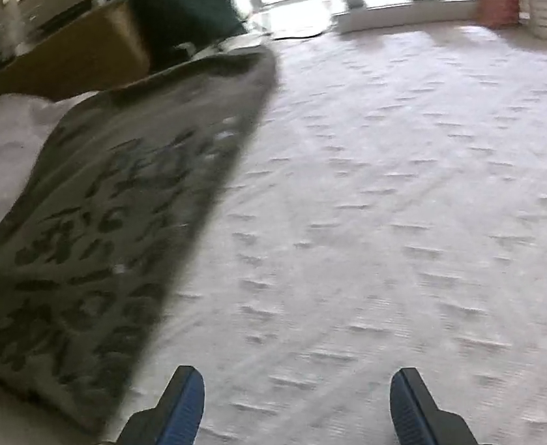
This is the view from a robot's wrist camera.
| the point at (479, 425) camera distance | 100 mm |
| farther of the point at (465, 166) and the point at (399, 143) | The point at (399, 143) |
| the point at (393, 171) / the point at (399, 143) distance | 30 mm |
